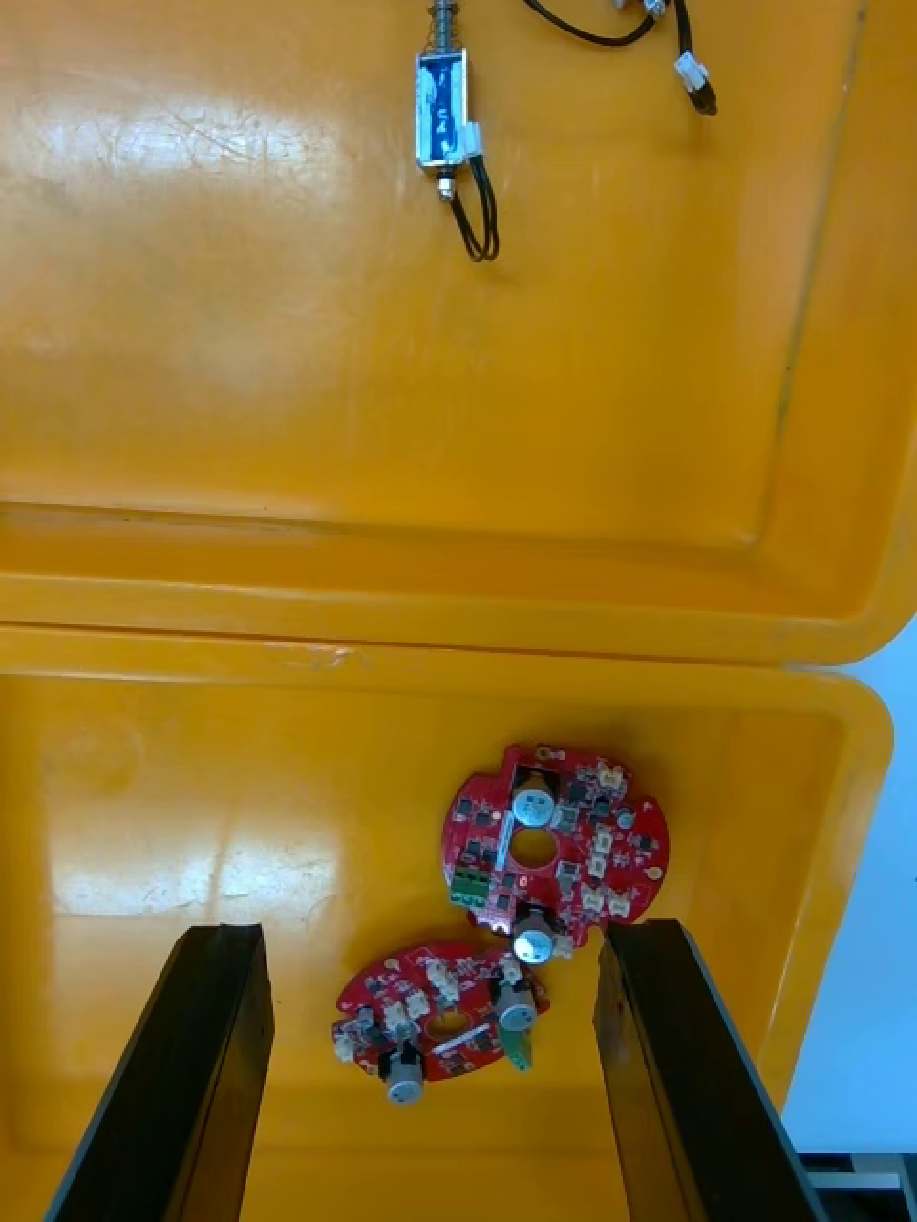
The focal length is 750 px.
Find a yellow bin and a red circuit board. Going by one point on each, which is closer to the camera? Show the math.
Yellow bin: at (237, 363), depth ≈ 25.3 cm
Red circuit board: at (591, 804), depth ≈ 29.3 cm
Depths: 25.3 < 29.3
Answer: yellow bin
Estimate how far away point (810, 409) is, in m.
0.252
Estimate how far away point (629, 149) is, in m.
0.239
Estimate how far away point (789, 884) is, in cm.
25.6
